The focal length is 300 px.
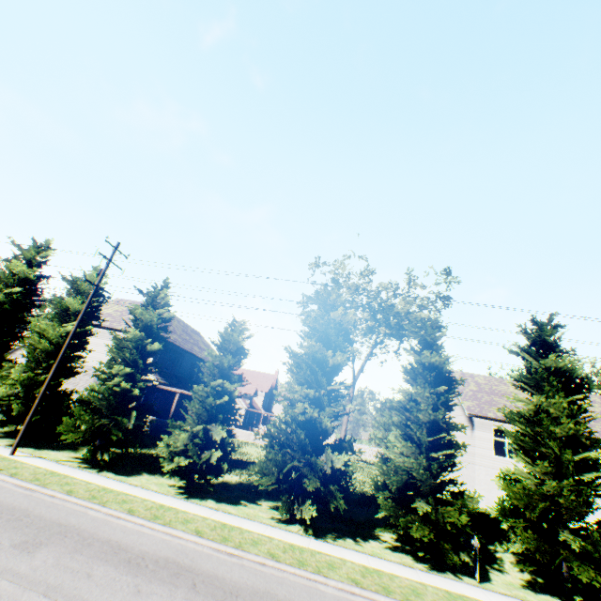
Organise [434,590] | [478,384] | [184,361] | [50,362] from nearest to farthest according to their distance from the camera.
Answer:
[434,590] → [50,362] → [478,384] → [184,361]

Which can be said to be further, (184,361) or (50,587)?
(184,361)

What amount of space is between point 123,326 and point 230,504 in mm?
19200

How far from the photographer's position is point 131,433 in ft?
54.4

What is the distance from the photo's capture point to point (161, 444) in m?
15.2

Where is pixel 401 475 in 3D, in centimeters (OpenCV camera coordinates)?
(452, 785, 1347)

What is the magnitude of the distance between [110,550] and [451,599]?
33.9ft

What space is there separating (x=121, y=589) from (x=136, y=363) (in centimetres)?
1225

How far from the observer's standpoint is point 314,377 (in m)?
15.0

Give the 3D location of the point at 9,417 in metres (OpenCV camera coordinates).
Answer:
(-16.55, 6.66, 17.11)

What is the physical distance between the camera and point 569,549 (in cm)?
1163

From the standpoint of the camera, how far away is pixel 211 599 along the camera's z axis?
23.2ft

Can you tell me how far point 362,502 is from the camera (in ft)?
58.2

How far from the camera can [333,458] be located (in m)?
13.5

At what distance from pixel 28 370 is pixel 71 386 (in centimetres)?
935

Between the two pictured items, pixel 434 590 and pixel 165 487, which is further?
pixel 165 487

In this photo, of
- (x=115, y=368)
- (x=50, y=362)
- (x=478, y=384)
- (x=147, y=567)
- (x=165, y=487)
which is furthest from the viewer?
(x=478, y=384)

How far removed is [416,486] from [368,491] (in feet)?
25.4

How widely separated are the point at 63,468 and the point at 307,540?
11576mm

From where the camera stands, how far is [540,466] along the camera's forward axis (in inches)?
500

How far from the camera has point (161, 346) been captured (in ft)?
58.0

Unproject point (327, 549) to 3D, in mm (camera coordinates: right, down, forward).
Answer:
(1001, 9321, 11234)

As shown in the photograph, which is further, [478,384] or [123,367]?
[478,384]
